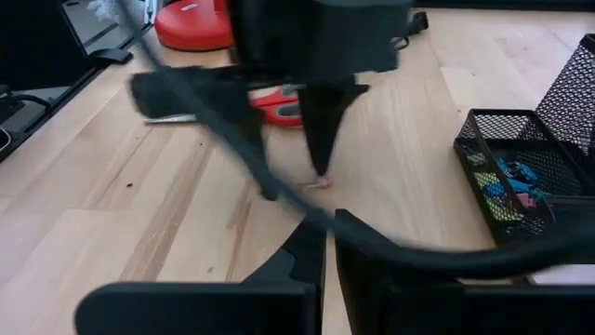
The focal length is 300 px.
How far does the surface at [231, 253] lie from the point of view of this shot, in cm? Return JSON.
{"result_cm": 20.2}
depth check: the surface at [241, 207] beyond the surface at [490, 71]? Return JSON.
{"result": false}
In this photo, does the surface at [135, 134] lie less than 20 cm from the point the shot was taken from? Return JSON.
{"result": false}
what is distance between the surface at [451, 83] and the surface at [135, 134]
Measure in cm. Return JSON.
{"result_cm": 34.5}
